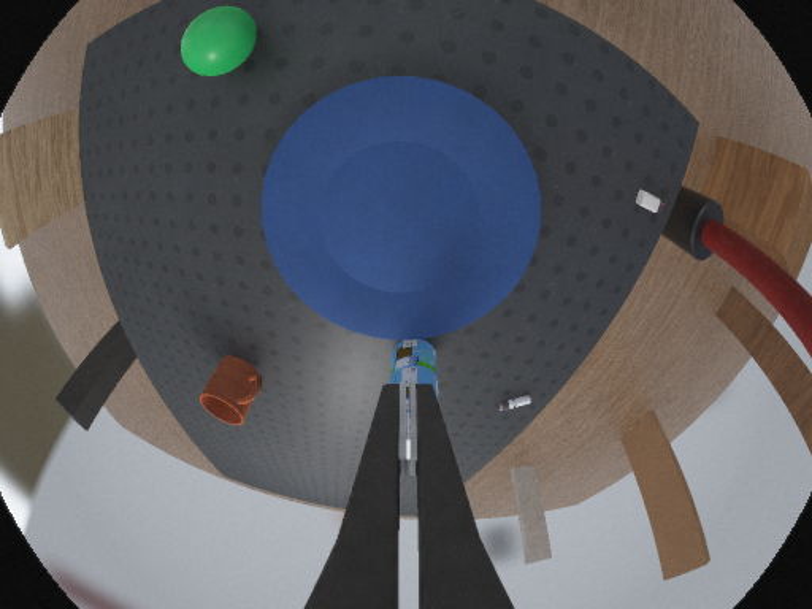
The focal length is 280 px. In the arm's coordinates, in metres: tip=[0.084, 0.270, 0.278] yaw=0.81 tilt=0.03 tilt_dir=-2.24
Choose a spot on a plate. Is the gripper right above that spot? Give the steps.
Plate: pixel (400, 208)
Going straight down, the gripper lands at: (411, 217)
Offset right in the picture ≈ -0.011 m
Offset up in the picture ≈ 0.009 m
Picture right, in the arm's axes = (cos(yaw), sin(yaw)) = (cos(0.81), sin(0.81)) = (0.689, 0.724)
Picture up, in the arm's axes = (-sin(yaw), cos(yaw)) = (-0.724, 0.689)
Move = offset right × picture right + offset up × picture up = -0.011 × (0.689, 0.724) + 0.009 × (-0.724, 0.689) = (-0.014, -0.002) m
Target = tip + move = (0.084, 0.270) + (-0.014, -0.002) = (0.070, 0.268) m
Distance to move = √((-0.014)² + (-0.002)²) = 0.014 m
Lined up (within 0.02 m)? 0.014 < 0.02, so yes
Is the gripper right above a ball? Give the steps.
Ball: pixel (229, 51)
Going straight down, the gripper lands at: (411, 217)
Offset right in the picture ≈ -0.137 m
Offset up in the picture ≈ 0.166 m
Picture right, in the arm's axes = (cos(yaw), sin(yaw)) = (cos(0.81), sin(0.81)) = (0.689, 0.724)
Picture up, in the arm's axes = (-sin(yaw), cos(yaw)) = (-0.724, 0.689)
Move = offset right × picture right + offset up × picture up = -0.137 × (0.689, 0.724) + 0.166 × (-0.724, 0.689) = (-0.215, 0.015) m
Target = tip + move = (0.084, 0.270) + (-0.215, 0.015) = (-0.131, 0.285) m
Distance to move = √((-0.215)² + 0.015²) = 0.216 m
Lined up (within 0.02 m)? 0.216 ≥ 0.02, so no
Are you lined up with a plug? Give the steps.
Plug: pixel (649, 202)
Going straight down, the gripper lands at: (411, 217)
Offset right in the picture ≈ 0.259 m
Offset up in the picture ≈ 0.047 m
Picture right, in the arm's axes = (cos(yaw), sin(yaw)) = (cos(0.81), sin(0.81)) = (0.689, 0.724)
Picture up, in the arm's axes = (-sin(yaw), cos(yaw)) = (-0.724, 0.689)
Move = offset right × picture right + offset up × picture up = 0.259 × (0.689, 0.724) + 0.047 × (-0.724, 0.689) = (0.144, 0.220) m
Target = tip + move = (0.084, 0.270) + (0.144, 0.220) = (0.228, 0.490) m
Distance to move = √(0.144² + 0.220²) = 0.263 m
Lined up (within 0.02 m)? 0.263 ≥ 0.02, so no
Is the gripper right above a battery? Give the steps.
Battery: pixel (514, 402)
Going straight down, the gripper lands at: (411, 217)
Offset right in the picture ≈ 0.162 m
Offset up in the picture ≈ -0.276 m
Picture right, in the arm's axes = (cos(yaw), sin(yaw)) = (cos(0.81), sin(0.81)) = (0.689, 0.724)
Picture up, in the arm's axes = (-sin(yaw), cos(yaw)) = (-0.724, 0.689)
Move = offset right × picture right + offset up × picture up = 0.162 × (0.689, 0.724) + (-0.276) × (-0.724, 0.689) = (0.311, -0.073) m
Target = tip + move = (0.084, 0.270) + (0.311, -0.073) = (0.395, 0.197) m
Distance to move = √(0.311² + (-0.073)²) = 0.319 m
Lined up (within 0.02 m)? 0.319 ≥ 0.02, so no
